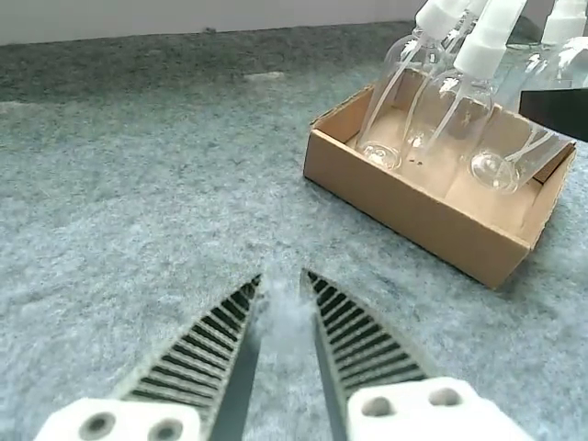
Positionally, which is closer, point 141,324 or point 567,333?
point 141,324

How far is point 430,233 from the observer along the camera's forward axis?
10.47 inches

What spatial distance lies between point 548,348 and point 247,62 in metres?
0.348

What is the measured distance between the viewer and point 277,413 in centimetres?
19.2

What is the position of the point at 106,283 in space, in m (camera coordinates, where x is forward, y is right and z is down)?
(0.224, -0.101, 0.034)

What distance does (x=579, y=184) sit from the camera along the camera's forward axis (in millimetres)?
360

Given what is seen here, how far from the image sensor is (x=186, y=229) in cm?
25.9

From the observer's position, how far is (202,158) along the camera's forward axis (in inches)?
12.07

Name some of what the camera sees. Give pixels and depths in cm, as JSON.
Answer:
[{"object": "grey counter", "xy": [138, 184], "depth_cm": 27.9}, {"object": "cardboard box", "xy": [412, 207], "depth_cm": 26.2}]

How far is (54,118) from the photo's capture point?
312 millimetres

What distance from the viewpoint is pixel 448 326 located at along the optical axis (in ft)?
0.784

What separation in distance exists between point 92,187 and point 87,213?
2.3 centimetres

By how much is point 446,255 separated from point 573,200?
0.156 meters

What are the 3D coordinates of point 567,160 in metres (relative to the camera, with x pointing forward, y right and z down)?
(0.323, 0.212, -0.047)

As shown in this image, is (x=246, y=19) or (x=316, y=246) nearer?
(x=316, y=246)

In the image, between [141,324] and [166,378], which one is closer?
[166,378]

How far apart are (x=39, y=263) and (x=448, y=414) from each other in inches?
8.92

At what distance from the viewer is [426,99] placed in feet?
0.856
